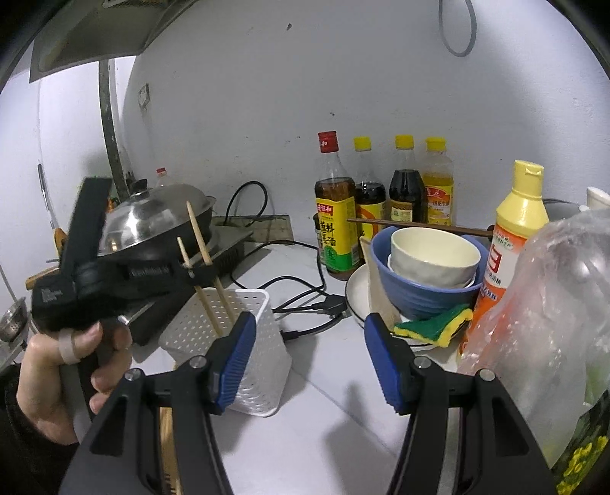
What's the length of the vector from point <441, 282> to the white basket at <267, 361>? Roughly is fine. Write numbers in words. Answer: Twenty centimetres.
Point to the counter. Answer: <324, 419>
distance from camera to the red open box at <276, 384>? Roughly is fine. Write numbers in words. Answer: No red open box visible.
